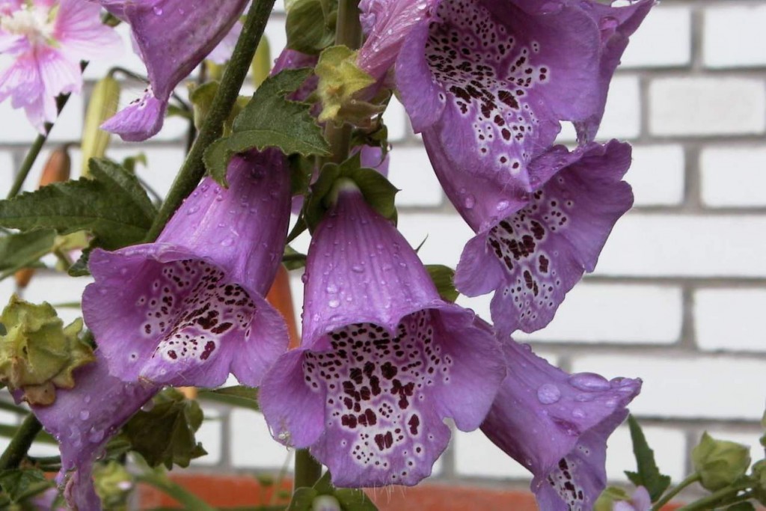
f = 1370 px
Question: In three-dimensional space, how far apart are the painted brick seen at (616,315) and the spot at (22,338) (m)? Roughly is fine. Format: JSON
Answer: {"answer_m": 0.97}

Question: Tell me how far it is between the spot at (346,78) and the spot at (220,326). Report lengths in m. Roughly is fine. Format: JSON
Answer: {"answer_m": 0.11}

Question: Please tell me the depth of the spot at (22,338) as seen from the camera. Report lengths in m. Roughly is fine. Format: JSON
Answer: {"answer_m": 0.55}

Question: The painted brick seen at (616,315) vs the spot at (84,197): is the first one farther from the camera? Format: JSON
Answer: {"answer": true}

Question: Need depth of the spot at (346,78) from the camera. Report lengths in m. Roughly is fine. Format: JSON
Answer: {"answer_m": 0.50}

